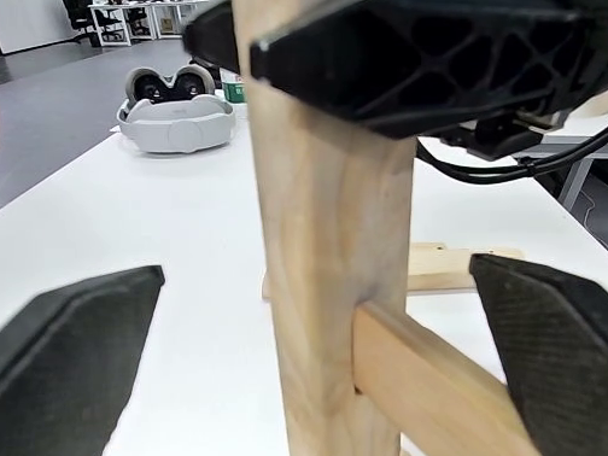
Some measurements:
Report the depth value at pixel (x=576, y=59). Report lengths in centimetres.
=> 8.6 centimetres.
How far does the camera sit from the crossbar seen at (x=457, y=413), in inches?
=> Close to 3.3 inches.
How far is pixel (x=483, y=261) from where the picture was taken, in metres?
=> Maybe 0.095 metres.
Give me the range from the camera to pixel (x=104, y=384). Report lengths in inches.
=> Estimated at 2.7 inches.
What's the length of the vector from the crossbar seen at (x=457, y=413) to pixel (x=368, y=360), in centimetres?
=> They're about 2.4 centimetres apart.
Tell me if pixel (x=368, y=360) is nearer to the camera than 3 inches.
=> no
